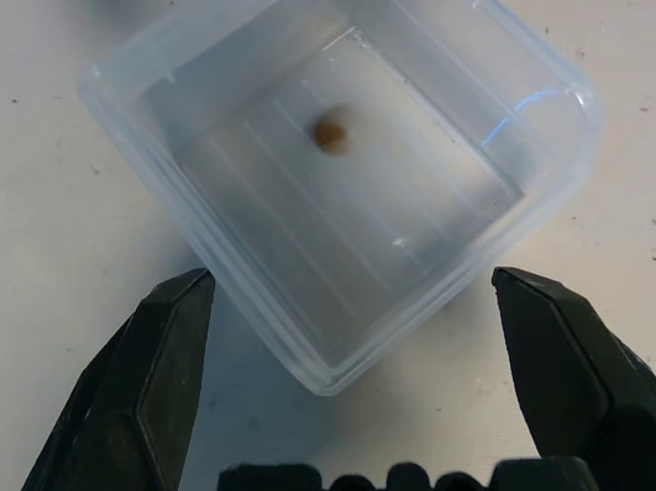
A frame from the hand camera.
Input: Let me know the depth of the box seen at (x=235, y=67). Use a full sentence.
Output: The range from the camera to the box seen at (x=235, y=67) is 18.8 cm.
Input: How far back from the point at (x=135, y=392) is the medicine seen at (x=330, y=128) along the optical axis? Use a full sentence.
Output: Measured from the camera, the medicine seen at (x=330, y=128) sits behind the point at (x=135, y=392) by 10.1 cm.
Input: The point at (x=80, y=80) is how far from the camera? Use a full sentence.
Output: The camera sees the point at (x=80, y=80) at a depth of 19.1 cm.
Input: Give me the range from the camera to the point at (x=9, y=103). Use a full sentence.
Output: The point at (x=9, y=103) lies at roughly 19.0 cm from the camera.
Input: Length of the straight line joining the point at (x=409, y=52) and the medicine seen at (x=330, y=128)? Use a full sentence.
Output: From the point at (x=409, y=52) to the medicine seen at (x=330, y=128) it is 4.1 cm.
Input: What's the 3D distance the point at (x=130, y=121) to the box seen at (x=235, y=67)? Use a full sentence.
Output: The direct distance between the point at (x=130, y=121) and the box seen at (x=235, y=67) works out to 4.5 cm.
Input: Looking at this photo, what's the depth of the point at (x=130, y=121)? Use a full sentence.
Output: The point at (x=130, y=121) is at a depth of 18.4 cm.
